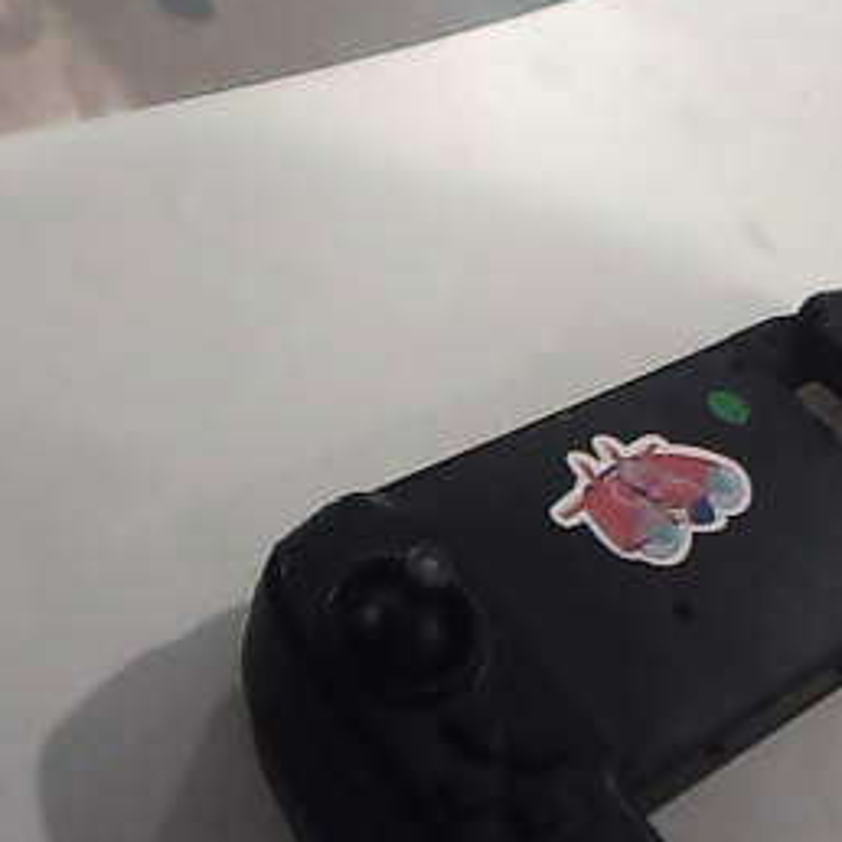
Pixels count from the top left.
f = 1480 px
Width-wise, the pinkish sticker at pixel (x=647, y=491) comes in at 0.036 m.
